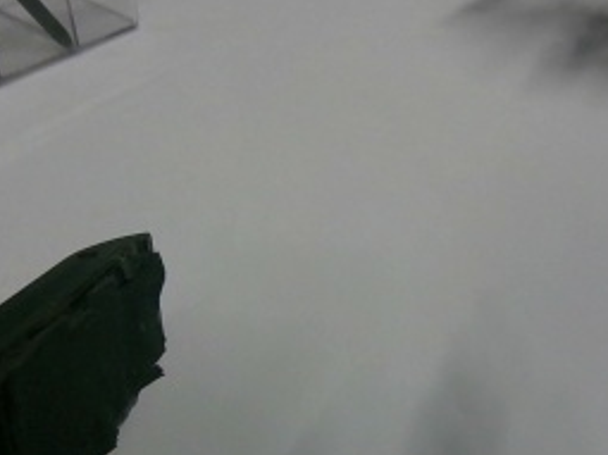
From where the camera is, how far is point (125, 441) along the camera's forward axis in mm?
132

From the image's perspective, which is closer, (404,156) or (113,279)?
(113,279)

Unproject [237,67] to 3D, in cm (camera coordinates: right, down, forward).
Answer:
(-3.3, -8.1, 26.9)

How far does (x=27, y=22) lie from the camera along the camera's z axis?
0.237m

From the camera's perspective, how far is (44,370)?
0.064m

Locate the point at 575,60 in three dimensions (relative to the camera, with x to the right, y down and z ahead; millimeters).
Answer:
(183, -113, 330)

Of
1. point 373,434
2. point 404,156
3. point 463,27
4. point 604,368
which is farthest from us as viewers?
point 463,27

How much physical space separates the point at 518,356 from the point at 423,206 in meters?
0.073

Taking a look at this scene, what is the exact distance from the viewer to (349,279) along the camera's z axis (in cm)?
17.6

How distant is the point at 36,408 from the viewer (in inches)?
2.47

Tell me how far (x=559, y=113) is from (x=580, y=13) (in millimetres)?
180

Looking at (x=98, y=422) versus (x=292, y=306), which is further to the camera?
(x=292, y=306)

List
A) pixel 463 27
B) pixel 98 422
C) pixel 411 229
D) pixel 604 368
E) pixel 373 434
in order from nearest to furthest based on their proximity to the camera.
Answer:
1. pixel 98 422
2. pixel 373 434
3. pixel 604 368
4. pixel 411 229
5. pixel 463 27

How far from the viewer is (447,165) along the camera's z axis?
23.0 centimetres

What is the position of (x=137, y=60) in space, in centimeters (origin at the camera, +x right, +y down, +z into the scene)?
(-8.0, -8.1, 26.2)

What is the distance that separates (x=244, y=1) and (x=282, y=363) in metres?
0.254

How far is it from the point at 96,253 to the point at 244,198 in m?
0.115

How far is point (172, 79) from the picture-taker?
253 mm

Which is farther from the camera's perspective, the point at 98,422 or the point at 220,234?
the point at 220,234

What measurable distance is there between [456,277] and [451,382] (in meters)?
0.043

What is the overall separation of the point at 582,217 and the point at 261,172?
14.0 centimetres

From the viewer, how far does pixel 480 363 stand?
6.19 inches

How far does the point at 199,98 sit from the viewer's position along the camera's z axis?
245 millimetres
